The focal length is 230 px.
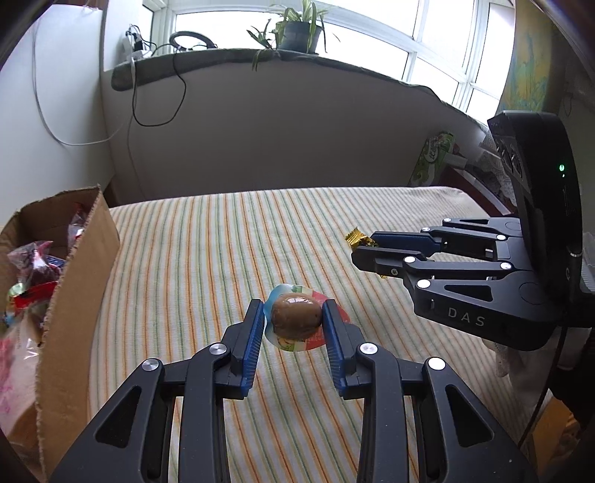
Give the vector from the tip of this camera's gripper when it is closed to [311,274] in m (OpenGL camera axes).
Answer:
(0.016, 0.011, -0.063)

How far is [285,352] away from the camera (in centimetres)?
14.4

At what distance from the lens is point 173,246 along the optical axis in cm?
19.1

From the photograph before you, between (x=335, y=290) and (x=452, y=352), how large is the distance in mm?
124

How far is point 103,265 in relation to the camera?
0.472 feet

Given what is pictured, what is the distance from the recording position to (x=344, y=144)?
0.665m

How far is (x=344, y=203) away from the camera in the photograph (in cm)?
27.8

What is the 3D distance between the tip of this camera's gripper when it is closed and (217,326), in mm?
60

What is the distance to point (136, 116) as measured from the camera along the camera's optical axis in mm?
415

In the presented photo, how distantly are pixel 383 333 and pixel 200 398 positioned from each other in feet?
0.490

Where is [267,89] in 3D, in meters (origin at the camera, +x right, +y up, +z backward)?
(-0.065, 0.405, -0.486)

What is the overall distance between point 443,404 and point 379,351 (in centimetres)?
3.3

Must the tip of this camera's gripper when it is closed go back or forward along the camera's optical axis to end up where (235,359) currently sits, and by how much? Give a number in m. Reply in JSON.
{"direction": "back", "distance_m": 0.057}

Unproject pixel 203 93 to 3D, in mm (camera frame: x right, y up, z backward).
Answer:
(-222, 384, -446)

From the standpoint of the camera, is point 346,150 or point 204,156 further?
point 346,150

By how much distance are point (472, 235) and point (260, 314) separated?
0.493 ft

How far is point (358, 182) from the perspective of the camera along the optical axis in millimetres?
792

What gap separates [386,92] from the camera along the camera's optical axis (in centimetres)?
55.9

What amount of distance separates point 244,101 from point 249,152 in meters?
0.150

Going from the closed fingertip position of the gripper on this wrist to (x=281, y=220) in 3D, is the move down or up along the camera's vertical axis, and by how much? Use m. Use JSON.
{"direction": "up", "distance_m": 0.062}

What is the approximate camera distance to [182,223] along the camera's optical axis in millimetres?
213

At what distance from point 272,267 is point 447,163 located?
88.5cm

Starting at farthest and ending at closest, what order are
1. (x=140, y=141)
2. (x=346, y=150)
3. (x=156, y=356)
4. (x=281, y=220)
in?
(x=346, y=150)
(x=140, y=141)
(x=281, y=220)
(x=156, y=356)

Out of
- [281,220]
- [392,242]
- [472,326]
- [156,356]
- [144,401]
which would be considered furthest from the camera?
[281,220]

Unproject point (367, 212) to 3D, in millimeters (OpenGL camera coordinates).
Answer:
(93, 43, -271)

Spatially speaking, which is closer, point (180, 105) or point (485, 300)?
point (485, 300)

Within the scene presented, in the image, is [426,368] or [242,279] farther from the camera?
[242,279]
